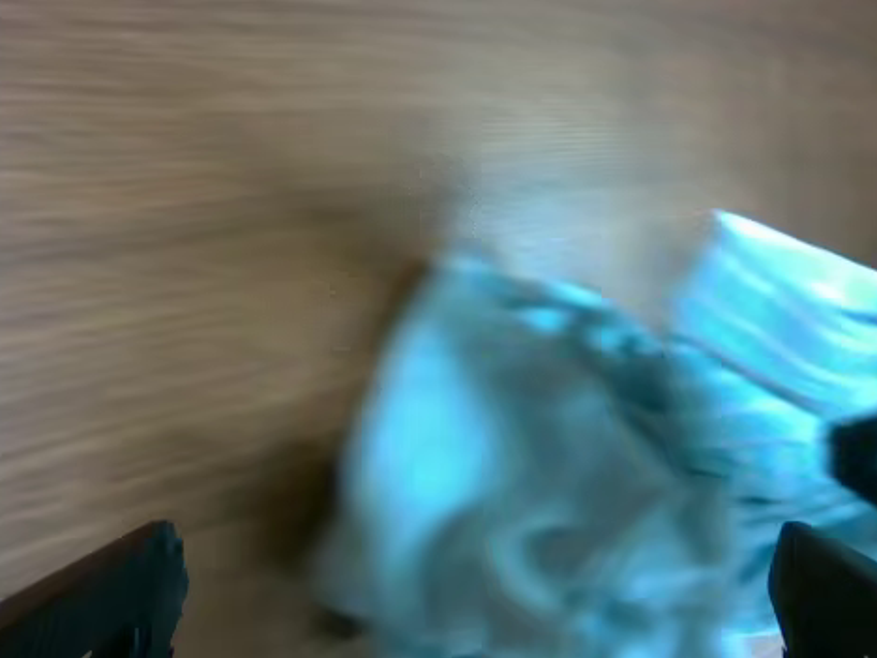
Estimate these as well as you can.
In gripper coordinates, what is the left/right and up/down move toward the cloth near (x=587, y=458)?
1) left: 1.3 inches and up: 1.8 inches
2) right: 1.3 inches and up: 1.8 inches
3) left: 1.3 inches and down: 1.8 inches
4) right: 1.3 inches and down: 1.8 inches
4
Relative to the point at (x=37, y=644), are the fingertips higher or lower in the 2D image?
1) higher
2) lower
1
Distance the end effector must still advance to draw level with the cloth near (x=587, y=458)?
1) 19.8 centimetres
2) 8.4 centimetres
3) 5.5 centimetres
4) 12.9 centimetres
2
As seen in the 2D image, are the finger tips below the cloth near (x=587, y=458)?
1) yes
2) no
1
